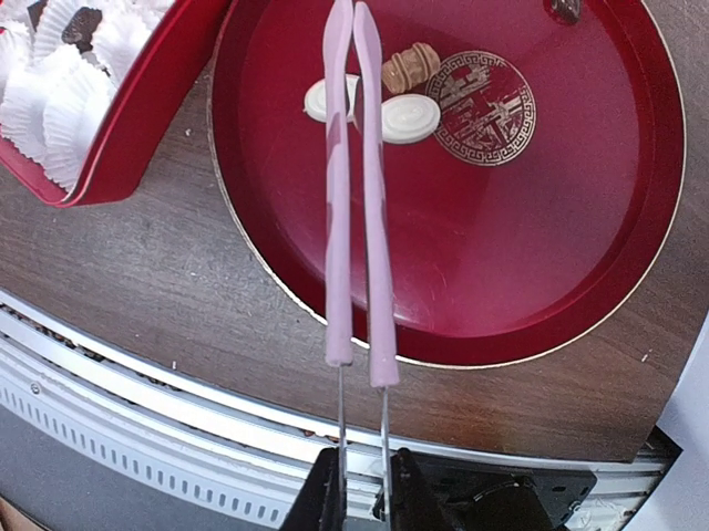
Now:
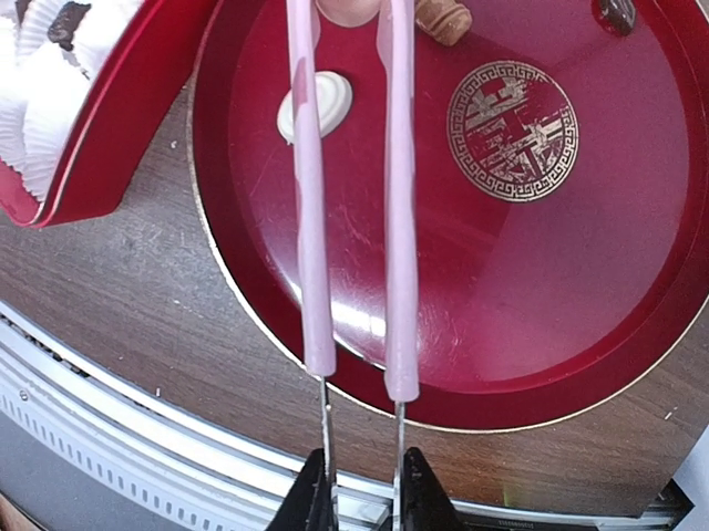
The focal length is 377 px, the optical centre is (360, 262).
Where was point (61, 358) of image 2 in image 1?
[75, 345]
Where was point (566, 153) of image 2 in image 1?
[526, 124]
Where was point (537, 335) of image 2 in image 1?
[515, 282]
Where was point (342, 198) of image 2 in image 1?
hidden
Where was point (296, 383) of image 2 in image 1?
[305, 340]
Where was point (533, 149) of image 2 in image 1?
[498, 122]
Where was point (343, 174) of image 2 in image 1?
hidden
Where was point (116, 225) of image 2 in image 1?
[133, 208]
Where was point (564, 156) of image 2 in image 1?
[524, 127]
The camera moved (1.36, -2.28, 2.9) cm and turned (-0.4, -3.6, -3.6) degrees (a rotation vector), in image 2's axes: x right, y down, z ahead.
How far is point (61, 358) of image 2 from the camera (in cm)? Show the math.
Same point in image 1: (75, 345)
Lens distortion: too large to triangulate
Depth ≈ 21.3 cm
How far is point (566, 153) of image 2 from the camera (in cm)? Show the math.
Same point in image 1: (526, 124)
Lens distortion: too large to triangulate
Depth ≈ 16.4 cm
